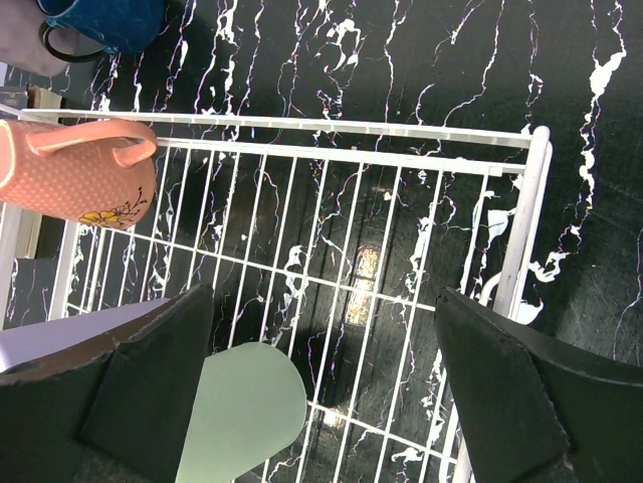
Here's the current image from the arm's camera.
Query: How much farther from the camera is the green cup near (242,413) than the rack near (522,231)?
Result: 3.6 inches, approximately.
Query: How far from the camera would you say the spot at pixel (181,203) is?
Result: 15.4 inches or so.
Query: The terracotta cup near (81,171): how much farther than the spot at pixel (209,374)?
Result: Something like 2.6 inches.
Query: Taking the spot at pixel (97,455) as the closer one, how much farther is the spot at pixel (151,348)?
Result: Close to 0.9 inches.
